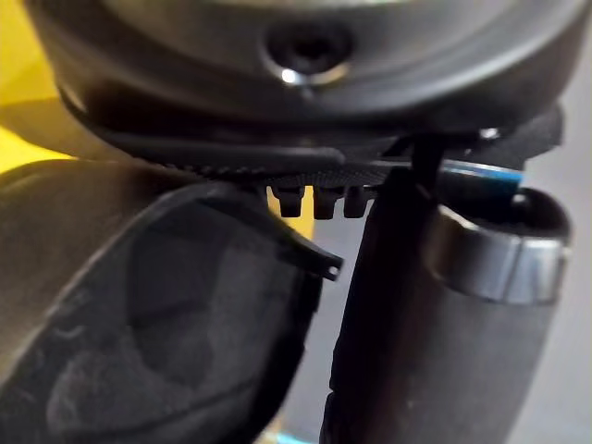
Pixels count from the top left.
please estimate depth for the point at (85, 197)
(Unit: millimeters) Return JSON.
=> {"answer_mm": 66}
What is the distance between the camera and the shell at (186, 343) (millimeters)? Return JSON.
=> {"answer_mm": 96}
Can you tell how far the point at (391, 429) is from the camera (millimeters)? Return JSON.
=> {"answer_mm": 66}
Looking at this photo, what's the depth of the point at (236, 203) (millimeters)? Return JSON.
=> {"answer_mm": 80}
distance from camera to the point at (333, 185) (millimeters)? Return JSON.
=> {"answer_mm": 85}
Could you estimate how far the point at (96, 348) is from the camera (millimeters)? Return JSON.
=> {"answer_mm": 65}
